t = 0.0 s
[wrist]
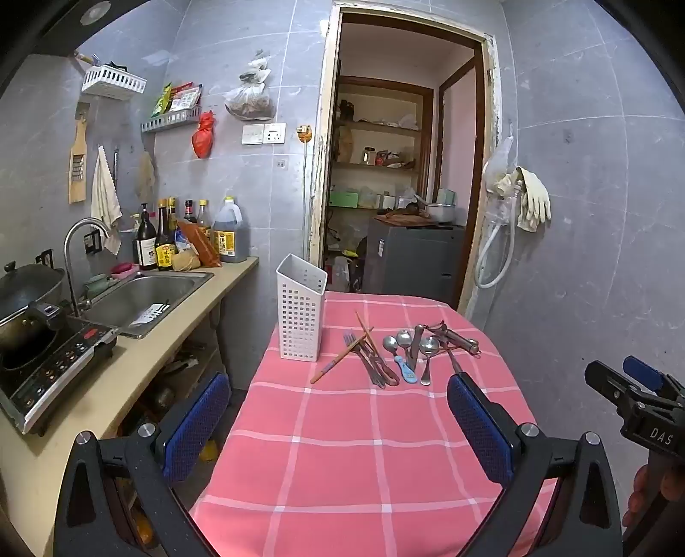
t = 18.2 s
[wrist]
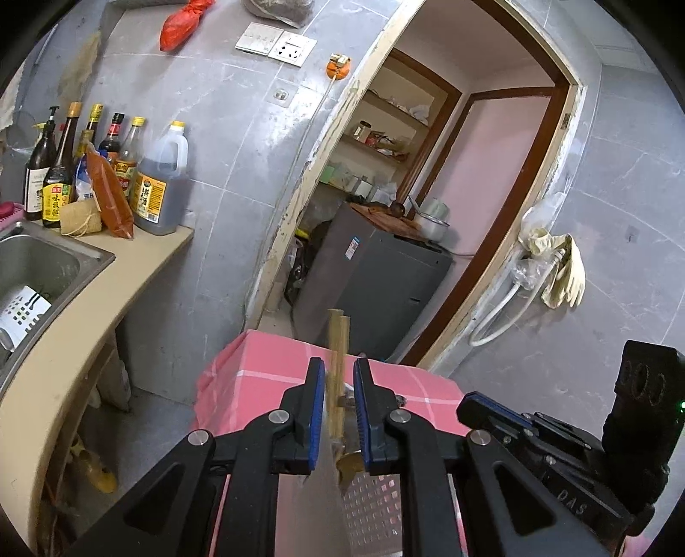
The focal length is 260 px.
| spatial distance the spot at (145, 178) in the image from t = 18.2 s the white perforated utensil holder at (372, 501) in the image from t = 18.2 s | 65 centimeters |
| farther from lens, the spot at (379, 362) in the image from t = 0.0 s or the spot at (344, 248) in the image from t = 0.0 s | the spot at (344, 248) in the image from t = 0.0 s |
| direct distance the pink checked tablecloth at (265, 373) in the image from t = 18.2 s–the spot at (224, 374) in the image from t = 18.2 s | 9 centimeters |
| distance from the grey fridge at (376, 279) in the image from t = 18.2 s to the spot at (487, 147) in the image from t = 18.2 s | 105 centimeters |
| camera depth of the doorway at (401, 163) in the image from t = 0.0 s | 204 centimeters |
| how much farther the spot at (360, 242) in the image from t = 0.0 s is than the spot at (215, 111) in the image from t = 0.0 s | 124 centimeters |
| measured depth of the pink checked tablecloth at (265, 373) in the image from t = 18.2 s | 34 centimeters |
